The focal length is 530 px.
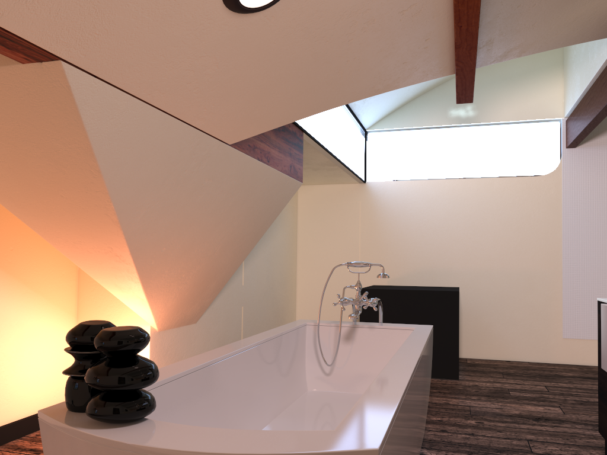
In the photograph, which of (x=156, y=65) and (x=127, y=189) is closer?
(x=156, y=65)

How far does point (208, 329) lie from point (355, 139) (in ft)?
9.07

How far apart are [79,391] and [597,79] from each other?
4.42 meters

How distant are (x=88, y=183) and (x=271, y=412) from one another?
1.27 meters

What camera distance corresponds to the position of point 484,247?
5558mm

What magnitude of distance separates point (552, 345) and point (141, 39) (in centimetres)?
512

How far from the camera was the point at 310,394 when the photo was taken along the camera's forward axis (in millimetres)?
2864

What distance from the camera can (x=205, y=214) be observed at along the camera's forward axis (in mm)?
2750

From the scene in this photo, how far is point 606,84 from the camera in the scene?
3.91 meters

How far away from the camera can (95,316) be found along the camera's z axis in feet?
11.1

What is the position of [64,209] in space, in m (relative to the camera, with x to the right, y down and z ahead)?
(-0.97, -0.16, 2.14)

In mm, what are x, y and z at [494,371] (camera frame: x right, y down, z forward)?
(1788, 1154, 4914)

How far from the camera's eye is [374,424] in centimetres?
116

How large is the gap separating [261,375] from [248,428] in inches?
10.4

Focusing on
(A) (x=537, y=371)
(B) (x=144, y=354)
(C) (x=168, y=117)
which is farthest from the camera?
(A) (x=537, y=371)

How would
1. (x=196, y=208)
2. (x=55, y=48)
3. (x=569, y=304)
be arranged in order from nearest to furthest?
1. (x=55, y=48)
2. (x=196, y=208)
3. (x=569, y=304)

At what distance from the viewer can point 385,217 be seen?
5.87 m

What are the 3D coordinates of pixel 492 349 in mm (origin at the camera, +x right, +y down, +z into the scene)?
(1985, 1066, 5523)

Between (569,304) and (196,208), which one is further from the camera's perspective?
(569,304)

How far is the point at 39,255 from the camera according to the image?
3105mm

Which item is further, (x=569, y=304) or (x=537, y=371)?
(x=569, y=304)

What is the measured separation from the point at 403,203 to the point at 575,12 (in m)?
3.13

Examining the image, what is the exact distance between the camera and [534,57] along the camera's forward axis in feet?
18.2
